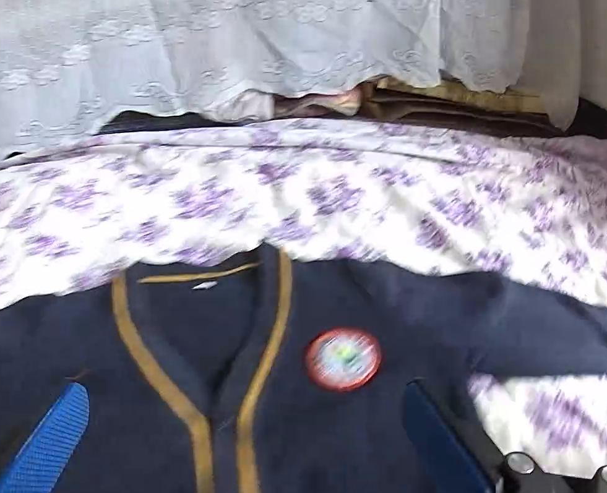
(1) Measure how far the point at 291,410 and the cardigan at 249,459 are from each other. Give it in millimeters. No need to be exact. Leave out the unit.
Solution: 44
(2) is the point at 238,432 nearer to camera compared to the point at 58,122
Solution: Yes
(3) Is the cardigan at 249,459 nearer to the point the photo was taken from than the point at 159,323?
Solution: Yes
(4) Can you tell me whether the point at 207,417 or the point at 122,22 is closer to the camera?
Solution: point at 207,417
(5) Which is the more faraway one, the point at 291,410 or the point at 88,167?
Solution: point at 88,167
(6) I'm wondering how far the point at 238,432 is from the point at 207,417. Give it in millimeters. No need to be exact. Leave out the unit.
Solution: 22
